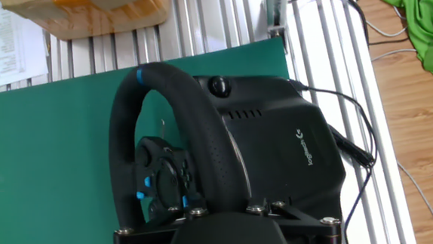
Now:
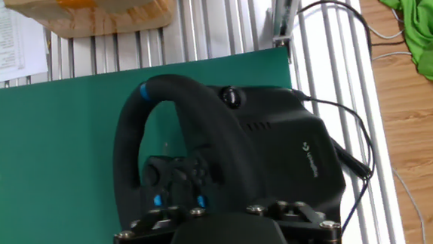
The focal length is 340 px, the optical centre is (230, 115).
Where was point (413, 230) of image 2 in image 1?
[428, 231]
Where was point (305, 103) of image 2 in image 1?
[303, 92]
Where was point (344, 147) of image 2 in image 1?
[345, 135]
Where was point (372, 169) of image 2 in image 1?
[375, 157]
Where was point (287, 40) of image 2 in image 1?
[282, 30]
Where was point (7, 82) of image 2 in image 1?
[8, 85]
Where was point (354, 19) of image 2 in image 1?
[348, 7]
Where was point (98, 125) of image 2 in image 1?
[97, 123]
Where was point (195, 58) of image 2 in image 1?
[192, 53]
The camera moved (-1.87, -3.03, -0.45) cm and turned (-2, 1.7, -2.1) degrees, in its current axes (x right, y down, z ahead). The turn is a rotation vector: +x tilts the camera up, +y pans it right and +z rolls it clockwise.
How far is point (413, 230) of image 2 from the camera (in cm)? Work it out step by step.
Match in image 1: (428, 231)
Lens distortion: small
Corrected for the turn = (428, 231) rotated by (2, -1.7, 2.1) degrees = (409, 223)
Shift in y = 223 - 230 = -7 px, too small to triangulate
Depth by eye ≈ 129.9 cm
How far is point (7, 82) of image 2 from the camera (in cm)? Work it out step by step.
Match in image 1: (8, 85)
Lens distortion: small
Corrected for the turn = (8, 85) rotated by (2, -1.7, 2.1) degrees = (-6, 64)
Shift in y = 64 - 82 = -18 px
Pixels from centre = 64 - 115 = -51 px
Depth = (focal length · move down - pixels from centre · move ahead) / shift = (340 · (-3.03) - (-51) · (-0.45)) / (-18) = (-1030.2 - 22.95) / (-18) = -1053.15 / (-18) = 58.5 cm
